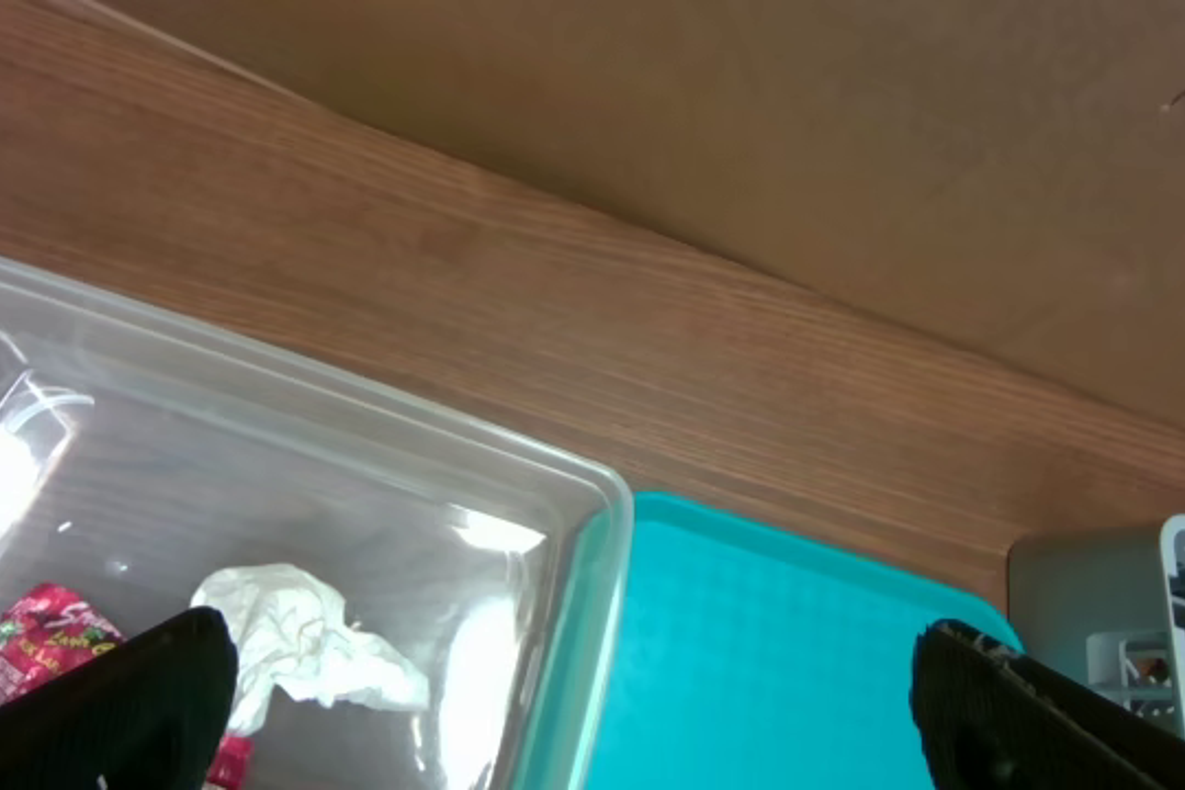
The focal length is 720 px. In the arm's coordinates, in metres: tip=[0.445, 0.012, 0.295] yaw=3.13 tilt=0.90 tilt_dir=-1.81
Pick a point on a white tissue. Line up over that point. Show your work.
White tissue: pixel (303, 655)
Spot straight below the gripper: (408, 688)
Error right in the picture: about -0.048 m
Error up in the picture: about 0.012 m
Picture right, in the arm's axes = (cos(yaw), sin(yaw)) = (cos(3.13), sin(3.13)) = (-1.000, 0.012)
Picture up, in the arm's axes = (-sin(yaw), cos(yaw)) = (-0.012, -1.000)
Move = error right * picture right + error up * picture up = -0.048 * (-1.000, 0.012) + 0.012 * (-0.012, -1.000) = (0.048, -0.013) m
Goal = tip + move = (0.445, 0.012) + (0.048, -0.013) = (0.493, -0.001) m
Length of the move = sqrt(0.048^2 + (-0.013)^2) = 0.050 m
Lined up to begin with (within 0.02 m)? 0.050 >= 0.02, so no
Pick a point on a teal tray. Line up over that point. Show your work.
Teal tray: pixel (773, 626)
Spot straight below the gripper: (408, 688)
Error right in the picture: about 0.212 m
Error up in the picture: about 0.038 m
Picture right, in the arm's axes = (cos(yaw), sin(yaw)) = (cos(3.13), sin(3.13)) = (-1.000, 0.012)
Picture up, in the arm's axes = (-sin(yaw), cos(yaw)) = (-0.012, -1.000)
Move = error right * picture right + error up * picture up = 0.212 * (-1.000, 0.012) + 0.038 * (-0.012, -1.000) = (-0.212, -0.035) m
Goal = tip + move = (0.445, 0.012) + (-0.212, -0.035) = (0.233, -0.023) m
Length of the move = sqrt((-0.212)^2 + (-0.035)^2) = 0.215 m
Lined up to begin with (within 0.02 m)? 0.215 >= 0.02, so no
